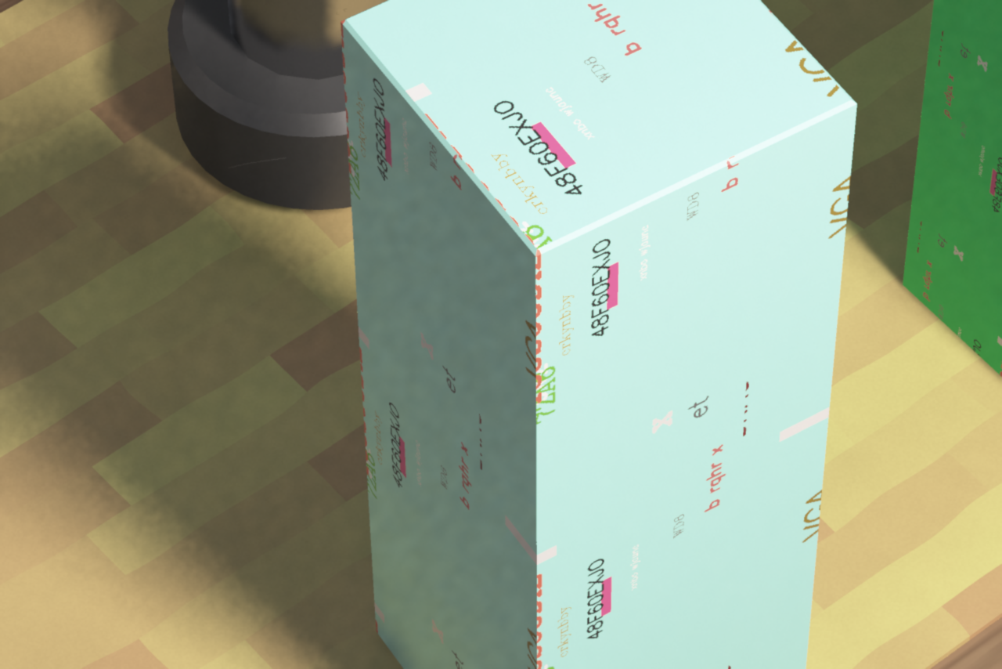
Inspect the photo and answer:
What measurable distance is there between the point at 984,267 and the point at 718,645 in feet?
0.451

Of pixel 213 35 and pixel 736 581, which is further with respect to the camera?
pixel 213 35

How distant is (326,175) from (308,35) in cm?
3.7

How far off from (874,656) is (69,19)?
28.8 centimetres

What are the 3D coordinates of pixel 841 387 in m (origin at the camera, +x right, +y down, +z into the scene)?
(0.083, 0.013, 0.936)

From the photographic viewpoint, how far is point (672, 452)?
769mm

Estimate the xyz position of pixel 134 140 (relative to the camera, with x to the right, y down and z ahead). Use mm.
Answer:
(-95, -50, 991)

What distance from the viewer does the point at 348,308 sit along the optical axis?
37.56 inches

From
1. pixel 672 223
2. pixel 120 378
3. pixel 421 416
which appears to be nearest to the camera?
pixel 672 223

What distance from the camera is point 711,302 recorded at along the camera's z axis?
2.427 feet

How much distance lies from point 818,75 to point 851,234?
0.808 feet

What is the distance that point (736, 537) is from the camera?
806mm

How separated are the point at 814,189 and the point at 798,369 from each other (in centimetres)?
5.4

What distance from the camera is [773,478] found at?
31.40 inches

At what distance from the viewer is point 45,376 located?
941mm

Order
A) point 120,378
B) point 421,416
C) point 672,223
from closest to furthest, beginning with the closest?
point 672,223, point 421,416, point 120,378

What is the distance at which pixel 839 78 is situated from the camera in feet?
3.289

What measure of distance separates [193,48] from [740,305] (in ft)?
0.847

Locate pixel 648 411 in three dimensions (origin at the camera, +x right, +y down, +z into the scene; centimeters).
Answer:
(2.9, 1.5, 75.4)

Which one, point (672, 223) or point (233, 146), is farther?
point (233, 146)

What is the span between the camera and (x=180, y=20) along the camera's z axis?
970 millimetres

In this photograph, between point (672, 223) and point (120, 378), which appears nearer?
point (672, 223)

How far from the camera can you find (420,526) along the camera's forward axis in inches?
32.52
